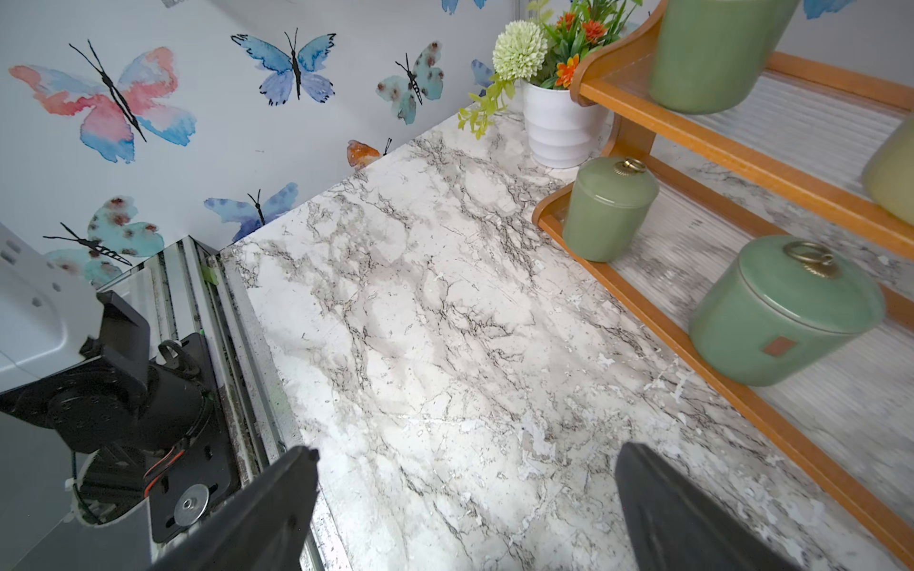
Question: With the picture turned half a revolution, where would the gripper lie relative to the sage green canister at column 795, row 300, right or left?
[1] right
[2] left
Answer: 1

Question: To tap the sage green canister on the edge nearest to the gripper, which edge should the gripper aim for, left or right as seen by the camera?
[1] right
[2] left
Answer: 2

